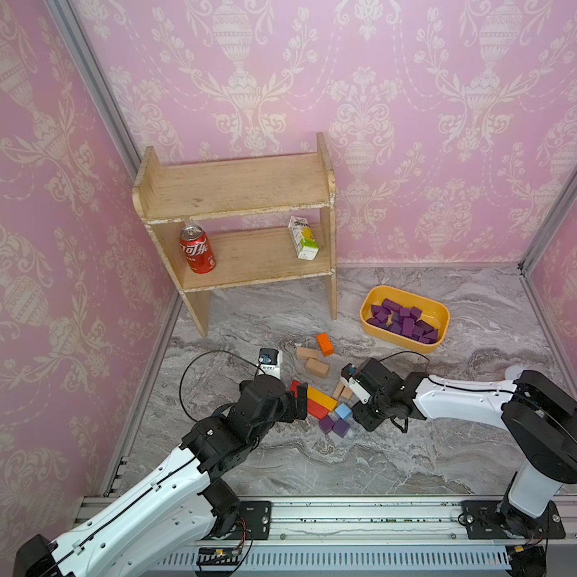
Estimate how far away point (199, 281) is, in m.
0.901
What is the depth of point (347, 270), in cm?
122.8
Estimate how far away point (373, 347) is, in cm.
103.1
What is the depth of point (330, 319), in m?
1.090
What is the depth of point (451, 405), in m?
0.577
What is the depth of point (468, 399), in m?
0.547
